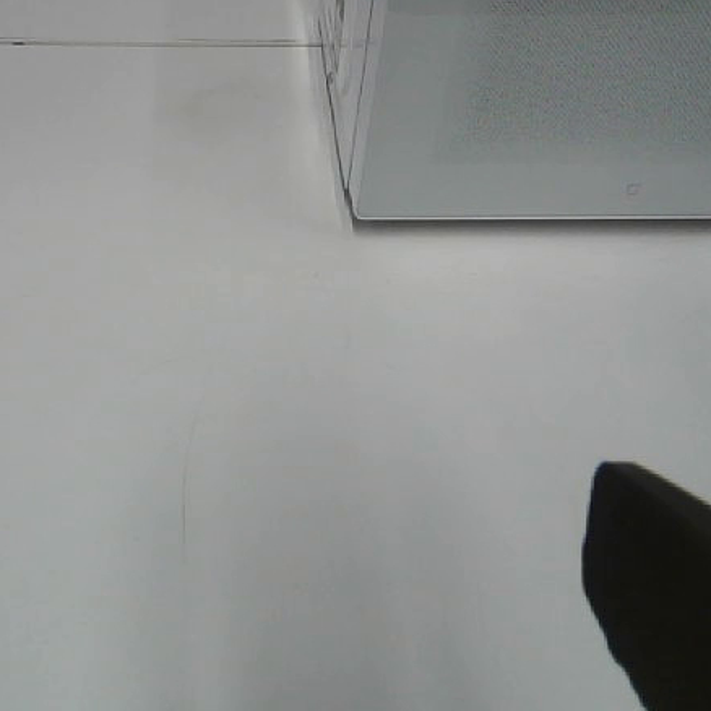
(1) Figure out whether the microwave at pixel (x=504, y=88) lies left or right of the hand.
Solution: right
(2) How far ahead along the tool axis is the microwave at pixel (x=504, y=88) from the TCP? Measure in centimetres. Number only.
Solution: 37.2
